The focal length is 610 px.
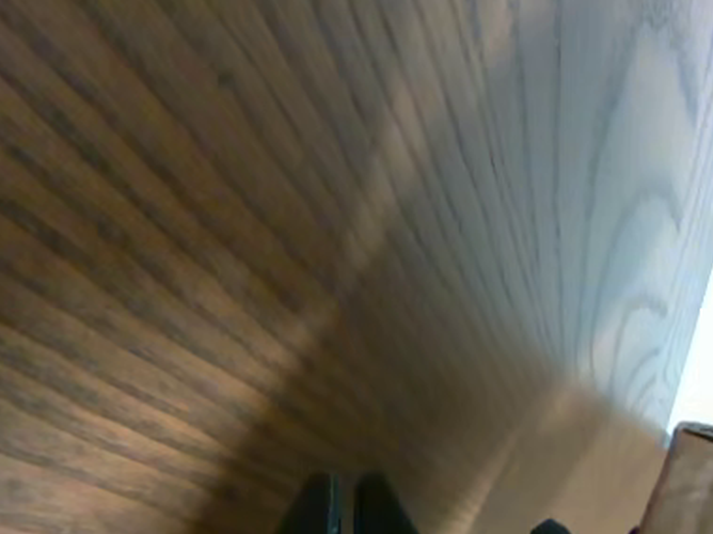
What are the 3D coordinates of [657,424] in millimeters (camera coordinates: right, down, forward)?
(357, 187, 725)

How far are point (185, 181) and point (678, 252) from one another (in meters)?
0.322

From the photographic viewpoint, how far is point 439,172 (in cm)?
13.5

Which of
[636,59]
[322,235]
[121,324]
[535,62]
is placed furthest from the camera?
[636,59]

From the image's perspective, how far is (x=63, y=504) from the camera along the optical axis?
10.4 centimetres

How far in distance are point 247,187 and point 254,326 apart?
0.031 m

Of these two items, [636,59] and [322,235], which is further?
[636,59]

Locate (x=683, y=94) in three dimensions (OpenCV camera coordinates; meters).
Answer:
(0.115, -0.061, 0.218)

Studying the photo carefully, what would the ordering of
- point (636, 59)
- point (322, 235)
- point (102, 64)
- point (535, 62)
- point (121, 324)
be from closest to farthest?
point (102, 64)
point (121, 324)
point (322, 235)
point (535, 62)
point (636, 59)

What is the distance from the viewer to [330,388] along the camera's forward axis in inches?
5.84

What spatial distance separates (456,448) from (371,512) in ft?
0.576

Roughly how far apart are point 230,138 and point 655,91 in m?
0.160

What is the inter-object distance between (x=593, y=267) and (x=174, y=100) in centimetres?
20.4

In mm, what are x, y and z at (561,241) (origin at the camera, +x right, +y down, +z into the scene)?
(69, -8, 207)

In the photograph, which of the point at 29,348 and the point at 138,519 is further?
the point at 138,519

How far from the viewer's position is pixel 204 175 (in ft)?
0.299

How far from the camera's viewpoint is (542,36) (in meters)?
0.136

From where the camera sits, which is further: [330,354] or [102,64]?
[330,354]

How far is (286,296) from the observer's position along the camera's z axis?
0.390 feet

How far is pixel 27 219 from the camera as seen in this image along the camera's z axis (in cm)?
7.5

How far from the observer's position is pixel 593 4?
0.145 meters

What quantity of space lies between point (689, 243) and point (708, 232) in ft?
0.099

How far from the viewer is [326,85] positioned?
9.9 centimetres
